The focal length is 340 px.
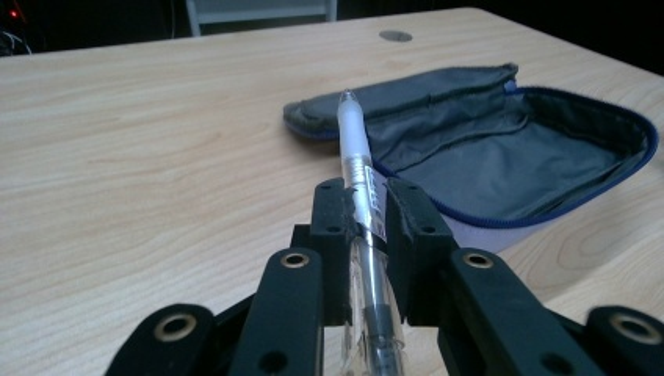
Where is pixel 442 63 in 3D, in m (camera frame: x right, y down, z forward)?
(0.141, -0.160, 0.435)

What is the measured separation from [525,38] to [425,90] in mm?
337

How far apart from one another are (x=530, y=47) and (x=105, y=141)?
55.0 centimetres

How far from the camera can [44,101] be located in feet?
1.027

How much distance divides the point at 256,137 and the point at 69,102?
0.184m

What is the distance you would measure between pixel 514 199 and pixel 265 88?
257 millimetres

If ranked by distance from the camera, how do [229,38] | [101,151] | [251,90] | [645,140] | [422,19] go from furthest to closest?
[422,19], [229,38], [251,90], [101,151], [645,140]

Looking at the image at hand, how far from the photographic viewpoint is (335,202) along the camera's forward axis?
0.295 ft

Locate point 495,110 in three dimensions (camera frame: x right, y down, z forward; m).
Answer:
(0.147, -0.070, 0.305)

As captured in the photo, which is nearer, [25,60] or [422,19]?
[25,60]

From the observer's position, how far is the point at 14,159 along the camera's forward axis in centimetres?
25.2

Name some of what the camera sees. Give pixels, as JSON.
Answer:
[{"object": "clear ballpoint pen", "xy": [356, 160]}]

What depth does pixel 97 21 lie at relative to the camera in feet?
4.133

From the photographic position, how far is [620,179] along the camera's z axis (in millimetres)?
196

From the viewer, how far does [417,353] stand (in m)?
0.166

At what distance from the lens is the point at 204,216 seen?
221mm

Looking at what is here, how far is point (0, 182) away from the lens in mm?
233

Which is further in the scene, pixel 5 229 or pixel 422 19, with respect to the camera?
pixel 422 19
